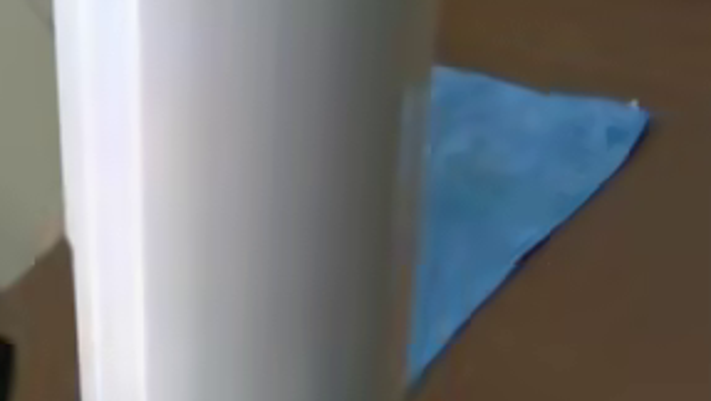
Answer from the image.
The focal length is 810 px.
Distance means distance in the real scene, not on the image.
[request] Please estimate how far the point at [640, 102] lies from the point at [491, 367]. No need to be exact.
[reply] 0.22 m
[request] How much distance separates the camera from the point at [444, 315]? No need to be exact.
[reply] 0.52 m
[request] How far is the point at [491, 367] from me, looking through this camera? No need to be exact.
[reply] 0.48 m
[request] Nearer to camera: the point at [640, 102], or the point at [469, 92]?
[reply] The point at [640, 102]
